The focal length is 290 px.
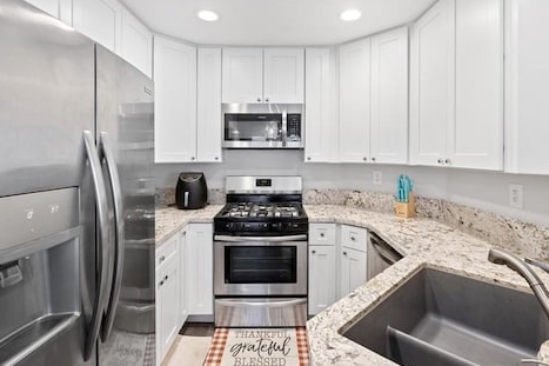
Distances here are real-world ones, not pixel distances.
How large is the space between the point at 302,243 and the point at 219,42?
6.17 feet

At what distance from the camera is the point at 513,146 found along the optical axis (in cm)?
131

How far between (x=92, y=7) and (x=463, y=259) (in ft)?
7.60

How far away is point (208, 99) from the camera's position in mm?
2653

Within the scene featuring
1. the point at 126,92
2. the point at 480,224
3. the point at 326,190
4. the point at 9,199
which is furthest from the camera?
the point at 326,190

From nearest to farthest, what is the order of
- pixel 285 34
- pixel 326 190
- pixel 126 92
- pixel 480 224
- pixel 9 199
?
pixel 9 199, pixel 126 92, pixel 480 224, pixel 285 34, pixel 326 190

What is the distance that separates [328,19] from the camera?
2079 mm

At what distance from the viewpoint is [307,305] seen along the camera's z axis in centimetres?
246

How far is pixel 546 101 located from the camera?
1.20 m

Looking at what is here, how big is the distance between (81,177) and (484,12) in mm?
1889

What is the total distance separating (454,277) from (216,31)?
2281 millimetres

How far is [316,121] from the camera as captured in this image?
270 cm

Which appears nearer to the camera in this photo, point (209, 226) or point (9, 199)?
point (9, 199)

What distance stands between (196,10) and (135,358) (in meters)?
2.02

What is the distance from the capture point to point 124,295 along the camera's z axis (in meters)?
1.08

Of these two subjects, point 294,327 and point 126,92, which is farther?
point 294,327

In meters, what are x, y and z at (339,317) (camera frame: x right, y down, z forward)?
(0.20, 0.40, 0.92)

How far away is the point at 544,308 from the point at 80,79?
1.41m

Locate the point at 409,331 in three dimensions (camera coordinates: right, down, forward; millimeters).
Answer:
(545, 589, 1223)

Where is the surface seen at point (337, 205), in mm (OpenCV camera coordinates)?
(647, 213, 3002)

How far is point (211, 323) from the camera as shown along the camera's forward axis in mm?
2523

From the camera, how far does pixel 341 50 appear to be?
2588mm
